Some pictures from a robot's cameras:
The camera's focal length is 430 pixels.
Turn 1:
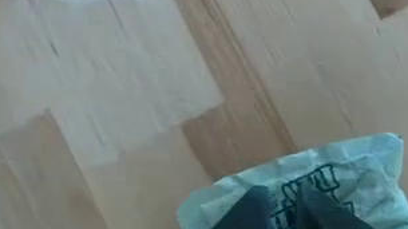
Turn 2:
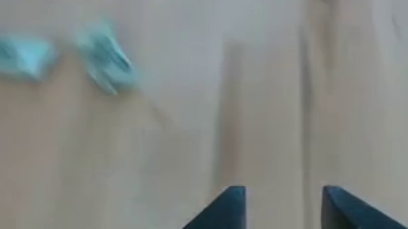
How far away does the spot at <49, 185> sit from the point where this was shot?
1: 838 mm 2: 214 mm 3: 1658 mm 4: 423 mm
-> 2
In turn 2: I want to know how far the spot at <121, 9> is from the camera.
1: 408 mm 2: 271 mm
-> 2
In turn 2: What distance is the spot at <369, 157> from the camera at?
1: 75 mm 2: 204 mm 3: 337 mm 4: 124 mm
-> 2
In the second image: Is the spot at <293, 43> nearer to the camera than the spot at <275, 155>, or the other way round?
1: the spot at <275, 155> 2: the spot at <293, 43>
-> 1
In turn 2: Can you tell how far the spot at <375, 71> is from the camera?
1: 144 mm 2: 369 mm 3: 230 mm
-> 3
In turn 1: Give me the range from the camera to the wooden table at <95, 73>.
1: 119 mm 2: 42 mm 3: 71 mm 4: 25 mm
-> 1
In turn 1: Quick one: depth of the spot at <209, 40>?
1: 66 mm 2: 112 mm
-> 2
